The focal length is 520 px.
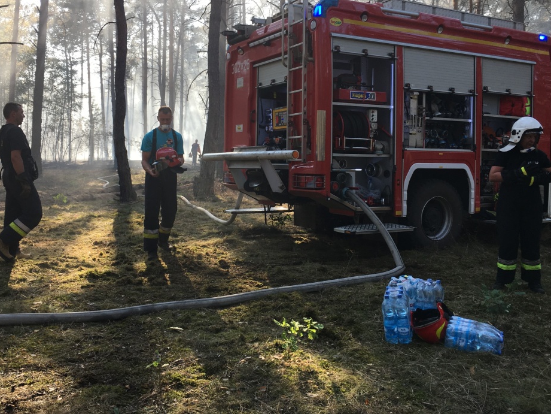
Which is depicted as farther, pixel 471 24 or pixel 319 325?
pixel 471 24

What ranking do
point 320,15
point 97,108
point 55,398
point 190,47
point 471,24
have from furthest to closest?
1. point 190,47
2. point 97,108
3. point 471,24
4. point 320,15
5. point 55,398

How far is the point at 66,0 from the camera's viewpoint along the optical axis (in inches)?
1334

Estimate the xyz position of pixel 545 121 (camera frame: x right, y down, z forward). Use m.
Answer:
(4.12, -1.31, 7.96)

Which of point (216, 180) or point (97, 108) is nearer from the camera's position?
point (216, 180)

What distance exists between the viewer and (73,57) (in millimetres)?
47448

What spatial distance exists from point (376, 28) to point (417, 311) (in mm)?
4051

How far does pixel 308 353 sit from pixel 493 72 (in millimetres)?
5801

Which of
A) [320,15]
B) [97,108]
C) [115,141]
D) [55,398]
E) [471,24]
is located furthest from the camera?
[97,108]

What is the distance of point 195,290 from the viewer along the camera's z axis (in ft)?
16.6

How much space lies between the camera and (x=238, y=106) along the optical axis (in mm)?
7856

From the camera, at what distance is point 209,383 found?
116 inches

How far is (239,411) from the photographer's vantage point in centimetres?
265

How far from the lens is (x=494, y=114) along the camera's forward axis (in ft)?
26.0

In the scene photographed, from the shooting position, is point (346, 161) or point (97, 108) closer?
point (346, 161)

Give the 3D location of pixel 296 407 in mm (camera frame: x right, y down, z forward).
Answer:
(109, 1044, 2723)

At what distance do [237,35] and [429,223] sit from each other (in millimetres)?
3891

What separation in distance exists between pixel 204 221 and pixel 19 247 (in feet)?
11.4

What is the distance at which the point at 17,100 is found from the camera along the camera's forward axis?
3720 centimetres

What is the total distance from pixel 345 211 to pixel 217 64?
8.62 metres

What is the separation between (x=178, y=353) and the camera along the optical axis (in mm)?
3387

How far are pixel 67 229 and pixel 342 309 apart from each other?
5.78 meters

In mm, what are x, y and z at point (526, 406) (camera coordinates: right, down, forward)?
(1333, 1059, 2769)
